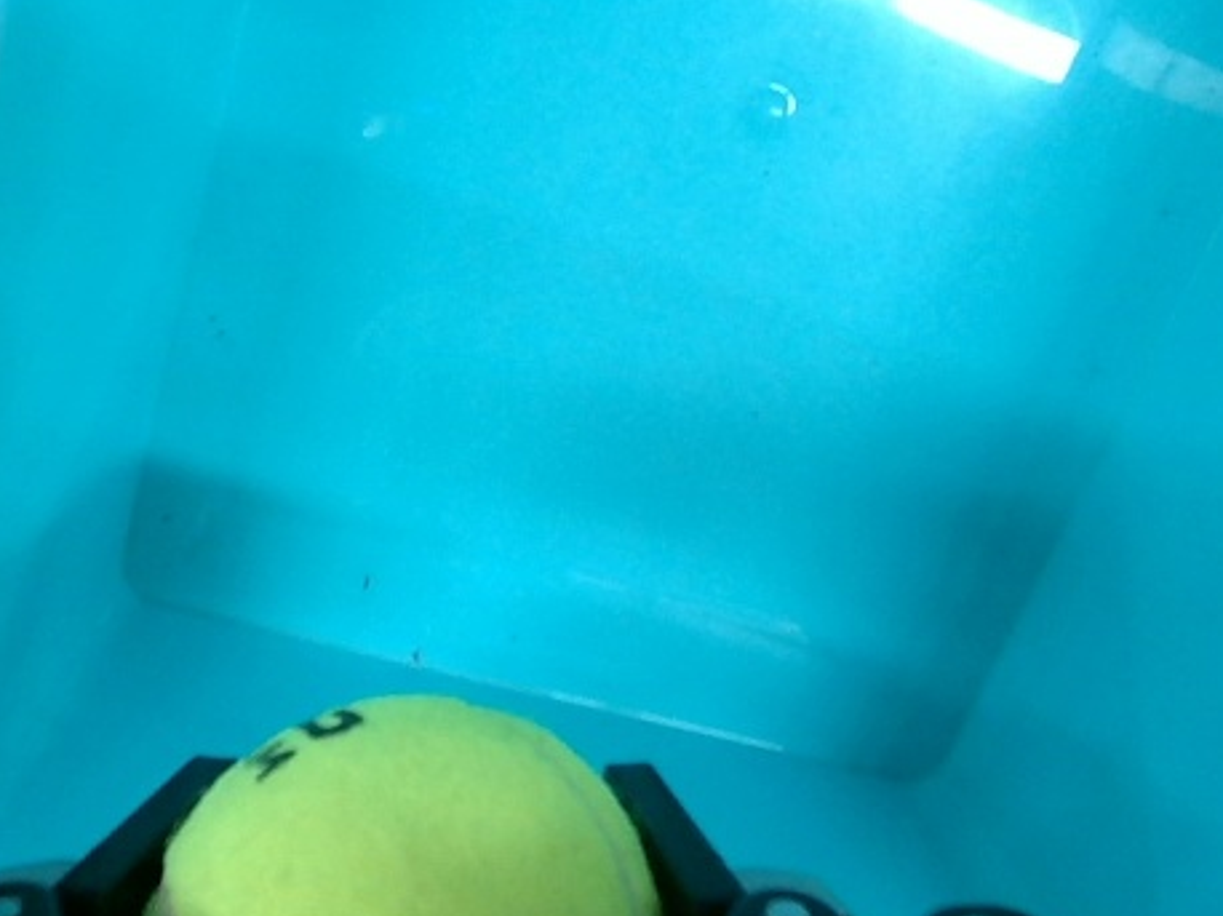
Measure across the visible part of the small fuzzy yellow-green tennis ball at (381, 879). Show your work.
Physical size ≈ 5.4 cm
Opposite edges: (164, 879), (650, 879)
Size in pixels = 650 - 164 = 486 px
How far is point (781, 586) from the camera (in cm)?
25.9
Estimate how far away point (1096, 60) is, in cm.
22.2
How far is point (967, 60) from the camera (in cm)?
22.0
